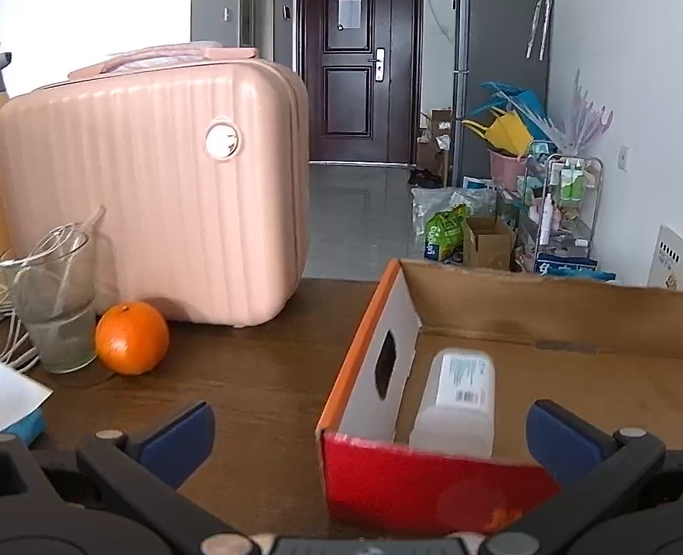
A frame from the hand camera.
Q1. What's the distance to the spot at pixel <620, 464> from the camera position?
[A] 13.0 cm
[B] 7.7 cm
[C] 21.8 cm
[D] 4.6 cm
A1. B

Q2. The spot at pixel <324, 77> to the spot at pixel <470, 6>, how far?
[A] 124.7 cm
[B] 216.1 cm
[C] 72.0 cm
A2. B

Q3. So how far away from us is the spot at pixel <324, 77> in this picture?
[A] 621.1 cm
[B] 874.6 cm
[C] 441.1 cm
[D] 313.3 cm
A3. C

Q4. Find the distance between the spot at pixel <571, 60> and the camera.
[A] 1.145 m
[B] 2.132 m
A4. B

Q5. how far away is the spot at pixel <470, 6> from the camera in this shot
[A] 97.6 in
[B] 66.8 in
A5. A

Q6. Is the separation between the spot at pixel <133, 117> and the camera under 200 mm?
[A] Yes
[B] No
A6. B

